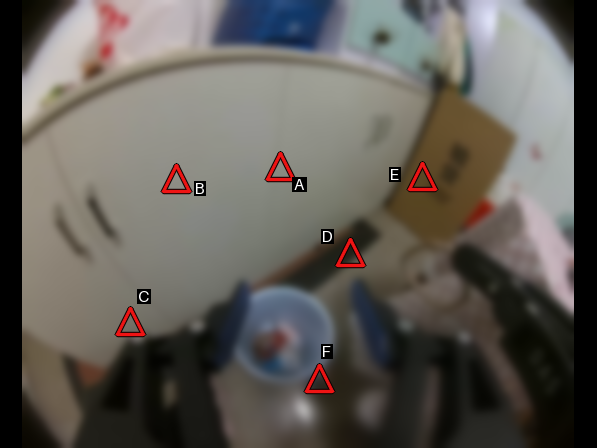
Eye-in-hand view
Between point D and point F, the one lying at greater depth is point D.
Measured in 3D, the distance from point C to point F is 0.60m.
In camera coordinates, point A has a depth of 0.44m.
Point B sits 0.29m from the camera.
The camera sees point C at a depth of 0.39m.
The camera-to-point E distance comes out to 0.98m.
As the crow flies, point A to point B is 0.22m.
